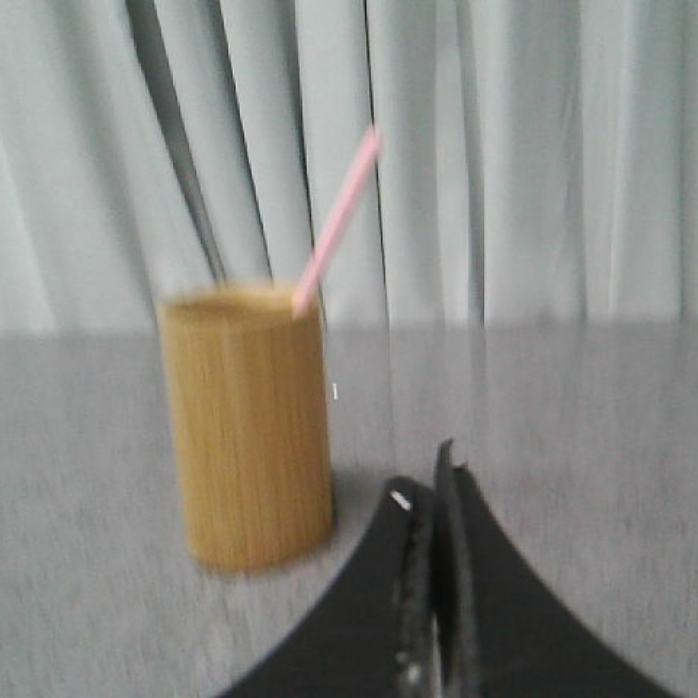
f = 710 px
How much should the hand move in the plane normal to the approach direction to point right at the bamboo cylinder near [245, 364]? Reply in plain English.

Move the gripper 8.7cm left and 6.4cm down.

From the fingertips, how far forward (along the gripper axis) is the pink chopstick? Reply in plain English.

Around 24.8cm to go.

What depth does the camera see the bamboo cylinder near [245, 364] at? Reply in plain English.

The camera is 34.3cm from the bamboo cylinder.

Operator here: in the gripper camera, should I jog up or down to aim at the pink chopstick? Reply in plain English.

Shift up.

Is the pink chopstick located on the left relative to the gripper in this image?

yes

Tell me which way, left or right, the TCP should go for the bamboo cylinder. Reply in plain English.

Left, I think.

